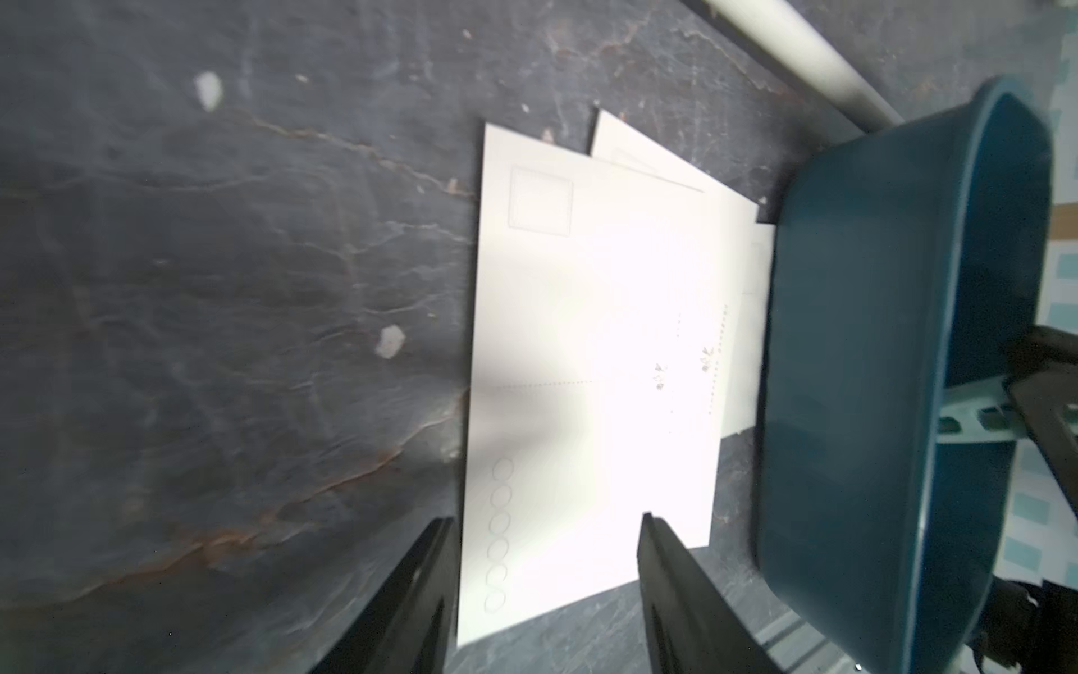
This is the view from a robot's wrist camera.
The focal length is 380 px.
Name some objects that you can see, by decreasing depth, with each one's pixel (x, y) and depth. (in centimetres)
- white tube: [775, 26], 13.2 cm
- blue plastic bin: [908, 256], 12.7 cm

